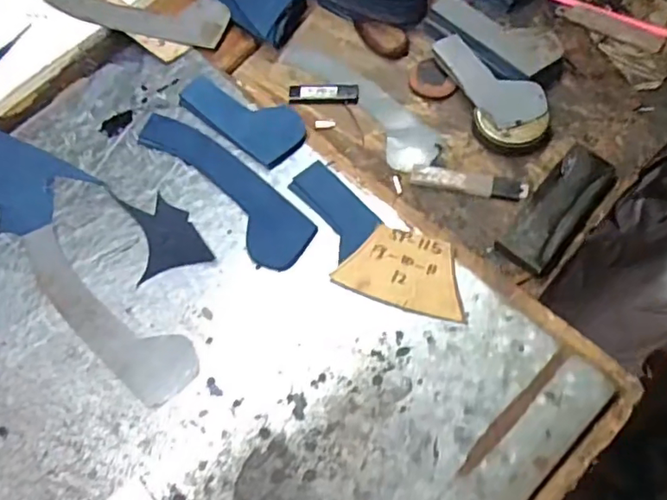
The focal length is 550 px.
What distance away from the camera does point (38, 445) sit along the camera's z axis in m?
0.475

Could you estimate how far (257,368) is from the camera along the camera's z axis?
0.500 meters

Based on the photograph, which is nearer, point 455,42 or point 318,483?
point 318,483

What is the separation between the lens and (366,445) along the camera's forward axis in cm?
46.8

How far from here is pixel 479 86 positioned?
24.02 inches

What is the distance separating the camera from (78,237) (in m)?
0.557

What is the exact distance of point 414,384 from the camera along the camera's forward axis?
1.588 ft

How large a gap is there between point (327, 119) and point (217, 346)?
28.1 centimetres

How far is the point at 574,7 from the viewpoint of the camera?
693 mm

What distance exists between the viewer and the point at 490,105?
0.602 m

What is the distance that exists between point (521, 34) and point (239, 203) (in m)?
0.365

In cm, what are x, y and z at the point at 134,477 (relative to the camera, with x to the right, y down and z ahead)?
(-16.8, 19.2, 46.6)

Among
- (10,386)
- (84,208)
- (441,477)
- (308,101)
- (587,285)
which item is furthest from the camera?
(587,285)

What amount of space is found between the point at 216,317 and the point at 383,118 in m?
0.289

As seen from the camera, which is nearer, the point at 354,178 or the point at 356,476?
the point at 356,476

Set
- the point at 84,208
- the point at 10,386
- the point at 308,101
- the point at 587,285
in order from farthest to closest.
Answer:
the point at 587,285, the point at 308,101, the point at 84,208, the point at 10,386

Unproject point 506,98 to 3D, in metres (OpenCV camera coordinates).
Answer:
(0.187, -0.164, 0.601)

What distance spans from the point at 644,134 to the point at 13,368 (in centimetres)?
68.1

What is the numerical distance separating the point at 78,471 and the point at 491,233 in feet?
1.446

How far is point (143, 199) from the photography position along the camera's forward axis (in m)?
0.570

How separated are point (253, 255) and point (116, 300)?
0.139 meters

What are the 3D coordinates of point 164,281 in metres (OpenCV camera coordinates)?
(-0.164, 0.031, 0.533)

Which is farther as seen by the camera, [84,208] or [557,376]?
[84,208]
